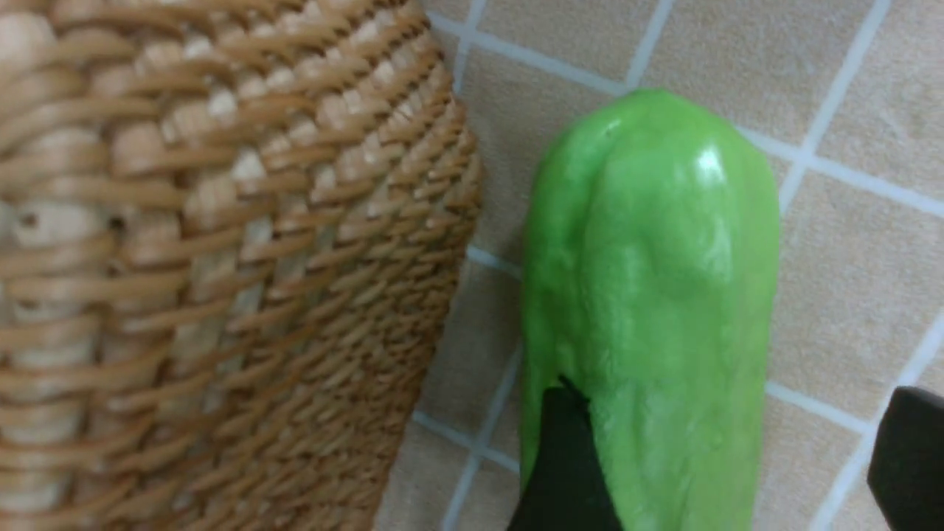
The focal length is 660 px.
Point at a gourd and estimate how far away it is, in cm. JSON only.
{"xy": [656, 295], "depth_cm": 10.4}
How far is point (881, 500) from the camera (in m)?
0.116
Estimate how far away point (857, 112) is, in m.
0.138
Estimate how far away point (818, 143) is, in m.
0.141
